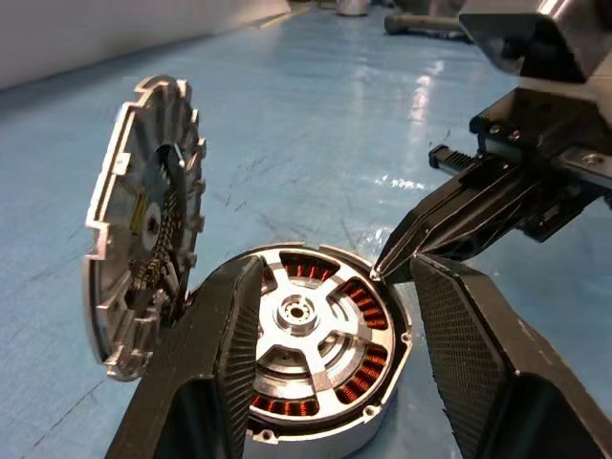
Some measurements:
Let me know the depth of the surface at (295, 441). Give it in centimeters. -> 11.9 cm
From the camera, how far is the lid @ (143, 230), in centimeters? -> 9.9 cm
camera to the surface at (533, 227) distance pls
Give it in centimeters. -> 16.3 cm
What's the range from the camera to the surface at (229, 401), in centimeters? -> 6.7 cm
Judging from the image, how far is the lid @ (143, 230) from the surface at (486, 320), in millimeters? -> 83 mm
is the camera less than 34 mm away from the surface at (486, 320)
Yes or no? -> no
